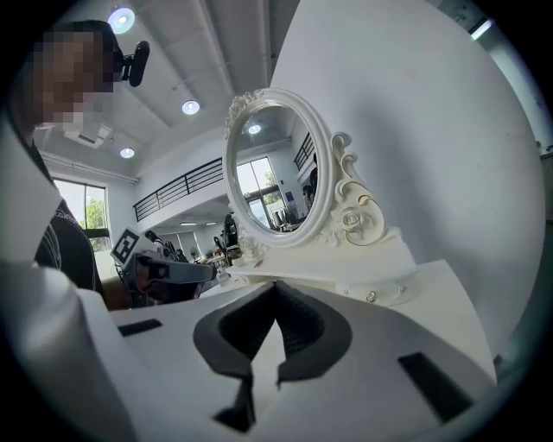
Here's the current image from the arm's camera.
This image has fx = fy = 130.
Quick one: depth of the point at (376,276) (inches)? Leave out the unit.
8.0

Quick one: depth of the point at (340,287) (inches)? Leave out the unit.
10.6

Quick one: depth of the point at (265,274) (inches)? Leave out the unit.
17.2

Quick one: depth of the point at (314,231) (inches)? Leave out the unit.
15.8

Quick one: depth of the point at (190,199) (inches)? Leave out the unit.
161.8

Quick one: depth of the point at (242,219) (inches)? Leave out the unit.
24.7

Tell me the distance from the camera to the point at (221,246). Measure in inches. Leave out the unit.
123.6

